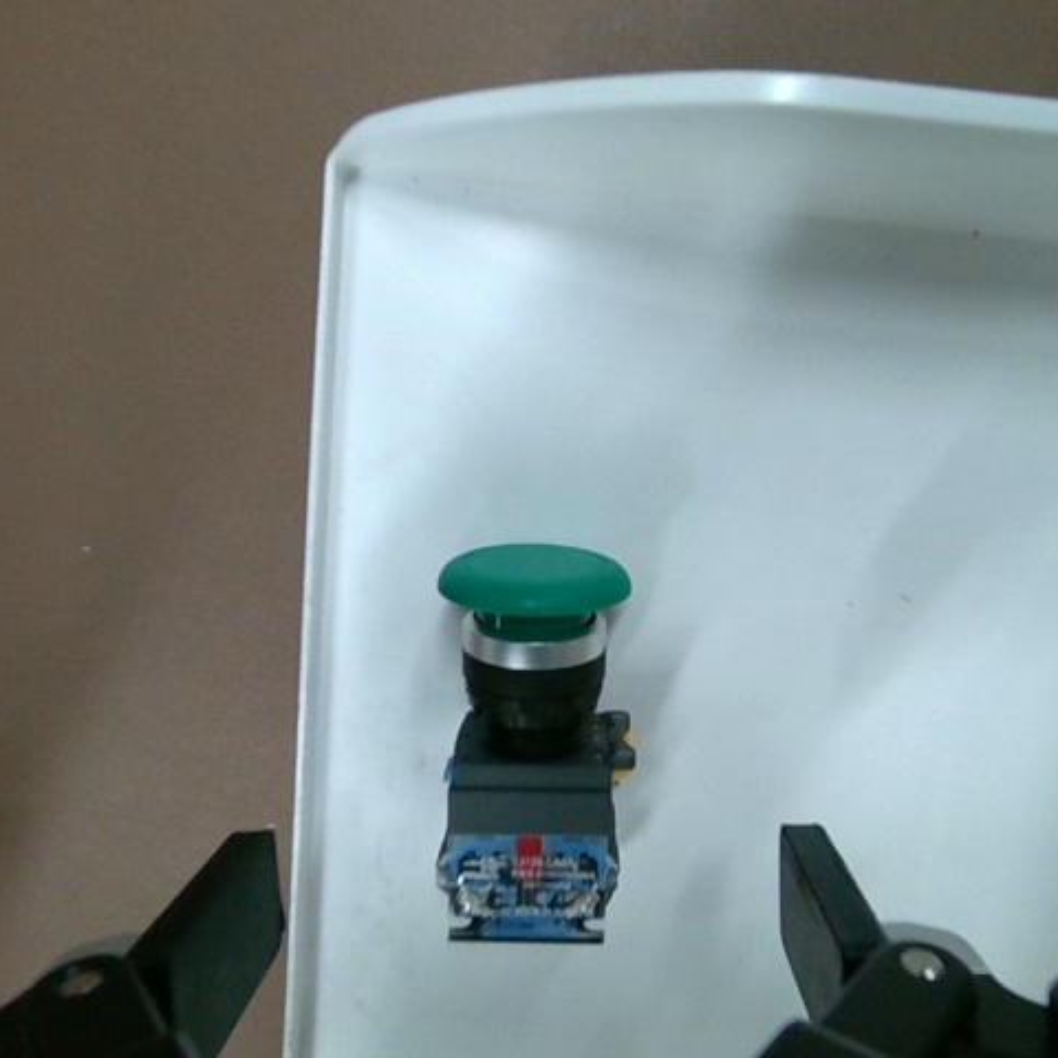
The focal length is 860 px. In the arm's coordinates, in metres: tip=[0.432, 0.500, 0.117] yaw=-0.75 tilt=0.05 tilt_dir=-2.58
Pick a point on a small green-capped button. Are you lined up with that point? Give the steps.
Small green-capped button: at (530, 737)
Where the gripper would land: (529, 833)
Offset right in the image ≈ 0.001 m
Offset up in the image ≈ 0.017 m
Image right, in the arm's axes = (cos(yaw), sin(yaw)) = (cos(-0.75), sin(-0.75)) = (0.732, -0.682)
Image up, in the arm's axes = (-sin(yaw), cos(yaw)) = (0.682, 0.732)
Move = offset right · image right + offset up · image up = 0.001 · (0.732, -0.682) + 0.017 · (0.682, 0.732) = (0.012, 0.012) m
Target = tip + move = (0.432, 0.500) + (0.012, 0.012) = (0.444, 0.512) m
Length of the move = √(0.012² + 0.012²) = 0.017 m
Lined up (within 0.02 m)? 0.017 < 0.02, so yes
